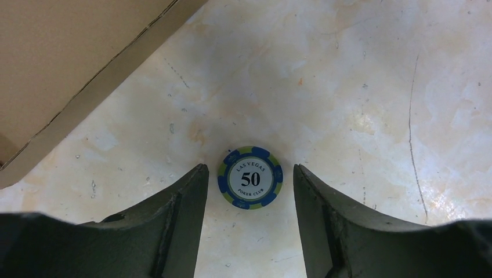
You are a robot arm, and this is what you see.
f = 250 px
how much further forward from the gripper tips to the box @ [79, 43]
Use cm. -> about 4.8 centimetres
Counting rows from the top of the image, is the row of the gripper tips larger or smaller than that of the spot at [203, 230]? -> smaller
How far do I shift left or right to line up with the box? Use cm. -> left 9.6 centimetres
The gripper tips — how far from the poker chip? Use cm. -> about 0.8 centimetres
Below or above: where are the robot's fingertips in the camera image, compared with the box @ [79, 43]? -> below
